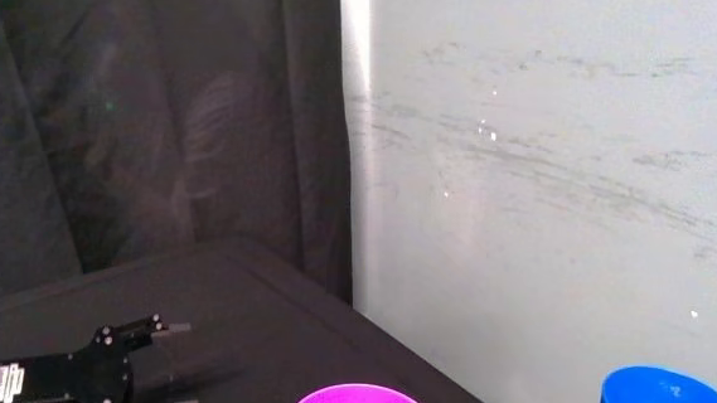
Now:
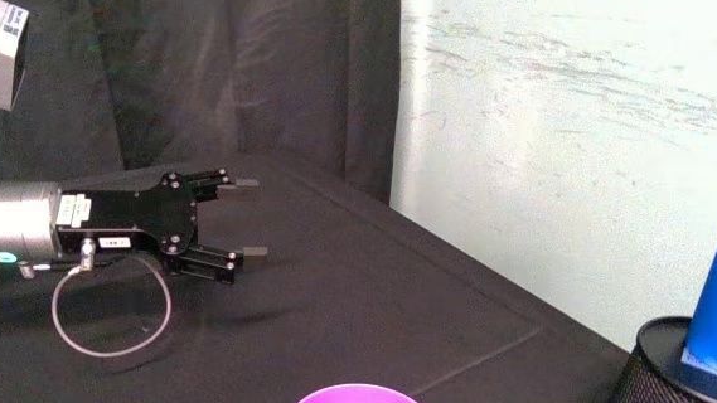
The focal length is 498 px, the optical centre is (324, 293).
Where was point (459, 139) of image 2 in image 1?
[411, 210]
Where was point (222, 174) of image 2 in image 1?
[156, 320]
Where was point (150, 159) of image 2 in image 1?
[108, 258]
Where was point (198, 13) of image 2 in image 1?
[144, 120]
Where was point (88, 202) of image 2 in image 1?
[21, 372]
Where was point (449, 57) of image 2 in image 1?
[394, 134]
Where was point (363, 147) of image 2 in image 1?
[319, 224]
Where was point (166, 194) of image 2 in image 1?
[99, 353]
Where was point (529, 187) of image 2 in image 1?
[479, 258]
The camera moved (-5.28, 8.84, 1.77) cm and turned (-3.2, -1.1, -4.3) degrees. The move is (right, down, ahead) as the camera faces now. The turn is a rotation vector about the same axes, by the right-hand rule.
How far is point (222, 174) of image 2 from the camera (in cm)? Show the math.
Same point in image 1: (156, 320)
Lens distortion: small
Corrected for the turn = (156, 320) rotated by (3.2, 1.1, 4.3) degrees = (166, 280)
Disparity in y = 280 - 174 = 106 px
Pixels from centre = 280 - 293 = -13 px
Depth = (focal length × move down - pixels from centre × move ahead) / disparity = (498 × 8.84 - (-13) × 1.77) / 106 = (4402.32 - (-23.01)) / 106 = 4425.33 / 106 = 41.7 cm
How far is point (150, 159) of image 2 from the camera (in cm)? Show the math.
Same point in image 1: (108, 258)
Lens distortion: small
Corrected for the turn = (108, 258) rotated by (3.2, 1.1, 4.3) degrees = (122, 215)
Disparity in y = 215 - 159 = 56 px
Pixels from centre = 215 - 293 = -78 px
Depth = (focal length × move down - pixels from centre × move ahead) / disparity = (498 × 8.84 - (-78) × 1.77) / 56 = (4402.32 - (-138.06)) / 56 = 4540.38 / 56 = 81.1 cm
